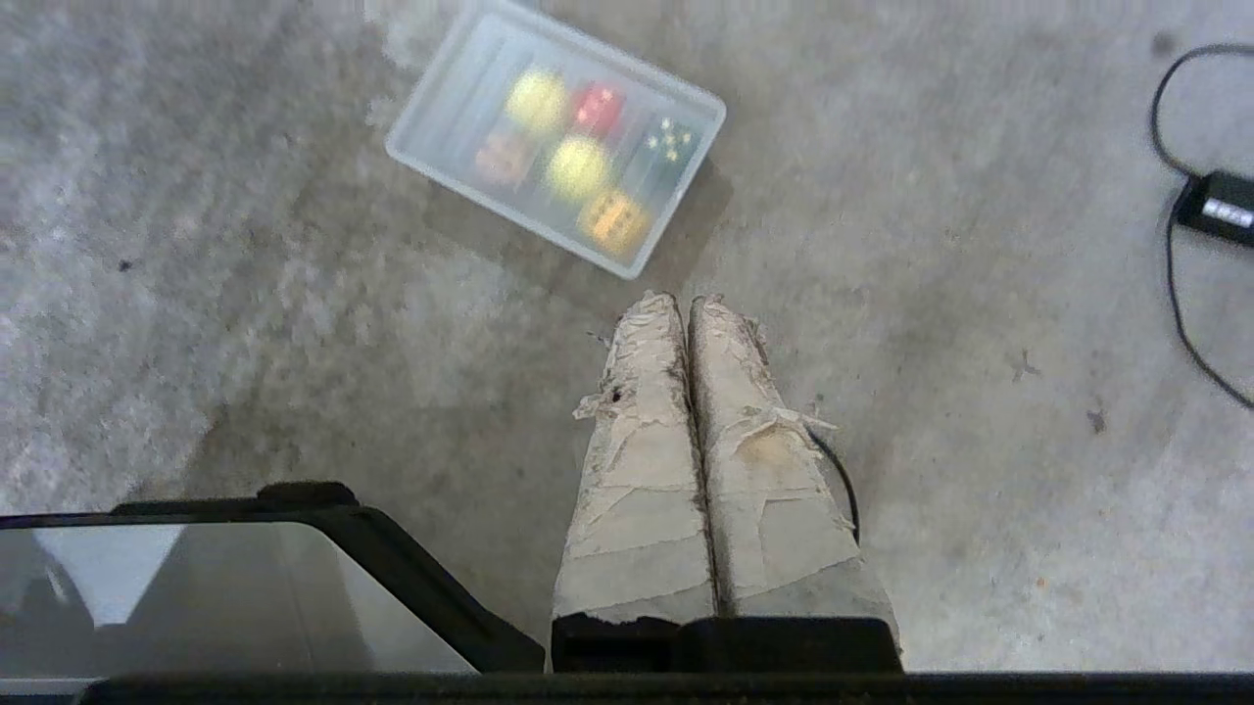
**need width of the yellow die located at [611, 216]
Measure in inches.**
2.2 in

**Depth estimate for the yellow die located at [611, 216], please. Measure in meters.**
0.567 m

